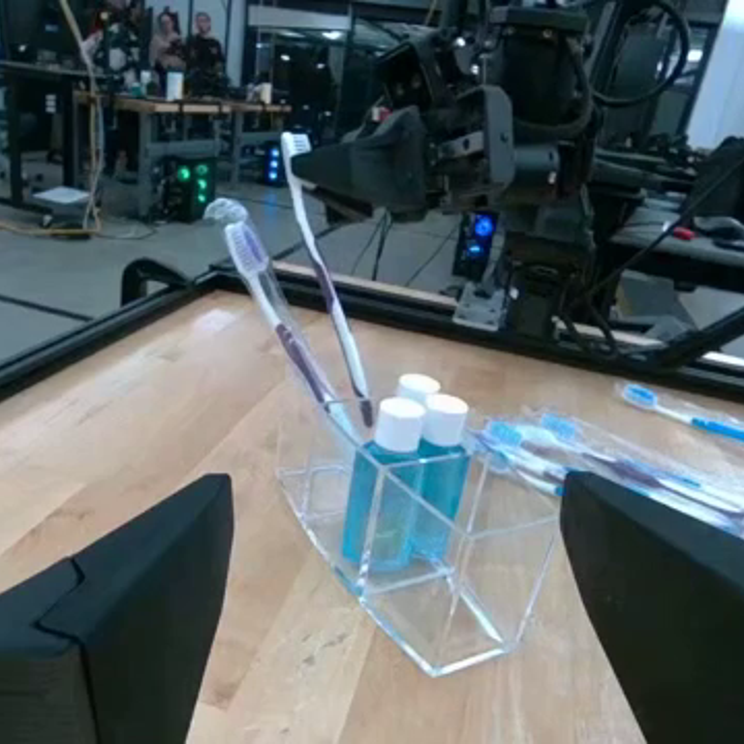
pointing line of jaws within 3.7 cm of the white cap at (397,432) Nope
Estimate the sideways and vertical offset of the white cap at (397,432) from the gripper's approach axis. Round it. Right: 1 in, down: 3 in
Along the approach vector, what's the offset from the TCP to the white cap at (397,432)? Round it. 8 in
